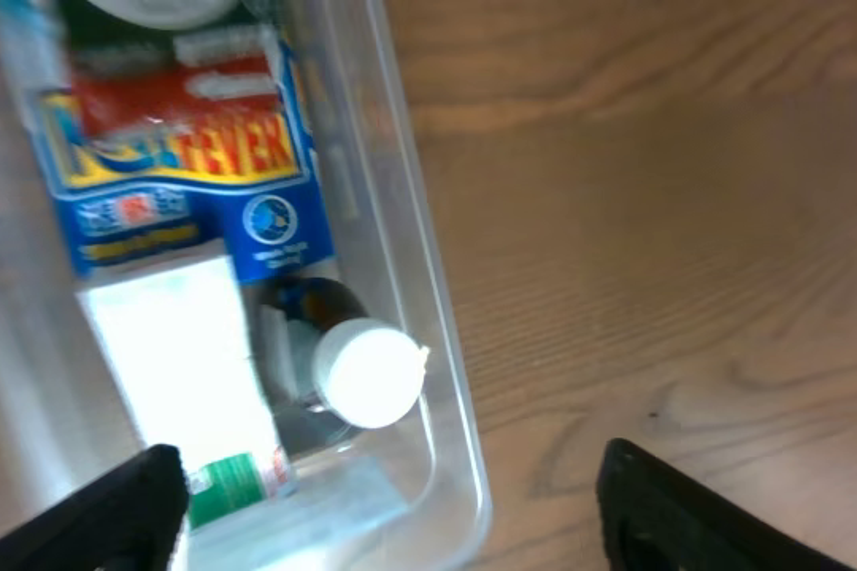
pre-approach TCP alignment for the container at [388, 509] = 0.4 centimeters right, 10.1 centimeters down.
the container camera depth = 20.8 centimeters.
